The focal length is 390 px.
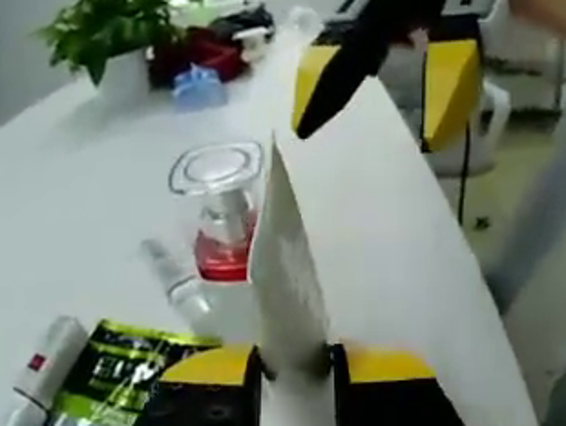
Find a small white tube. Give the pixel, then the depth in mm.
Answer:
(35, 372), 229 mm

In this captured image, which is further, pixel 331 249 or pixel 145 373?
pixel 331 249

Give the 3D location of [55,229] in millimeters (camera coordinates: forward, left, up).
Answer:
(438, 292, -26)

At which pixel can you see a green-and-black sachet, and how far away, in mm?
[106,373], 257 mm

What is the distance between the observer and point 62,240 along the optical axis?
417mm

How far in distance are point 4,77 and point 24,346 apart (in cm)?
262.6

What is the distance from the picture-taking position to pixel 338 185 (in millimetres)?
438

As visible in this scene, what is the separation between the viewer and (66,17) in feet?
2.372

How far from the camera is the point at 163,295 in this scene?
1.075 ft

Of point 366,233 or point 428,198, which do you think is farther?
point 428,198

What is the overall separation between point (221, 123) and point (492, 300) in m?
0.521

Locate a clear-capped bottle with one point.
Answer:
[216, 214]

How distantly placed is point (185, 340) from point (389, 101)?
53.4 centimetres

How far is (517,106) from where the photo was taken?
2.058 meters

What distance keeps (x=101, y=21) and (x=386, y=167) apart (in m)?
0.713

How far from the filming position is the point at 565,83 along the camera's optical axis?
1.973 metres

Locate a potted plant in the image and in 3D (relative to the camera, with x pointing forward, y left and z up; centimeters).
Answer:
(117,22), at (69.6, 35.3, 39.5)

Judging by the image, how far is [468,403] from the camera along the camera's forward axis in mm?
206

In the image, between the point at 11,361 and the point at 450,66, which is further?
the point at 11,361

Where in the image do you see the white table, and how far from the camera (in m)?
[28, 278], 0.362 m

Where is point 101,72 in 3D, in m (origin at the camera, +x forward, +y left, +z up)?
(0.737, 0.397, 0.298)

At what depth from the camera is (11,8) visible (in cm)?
178.4
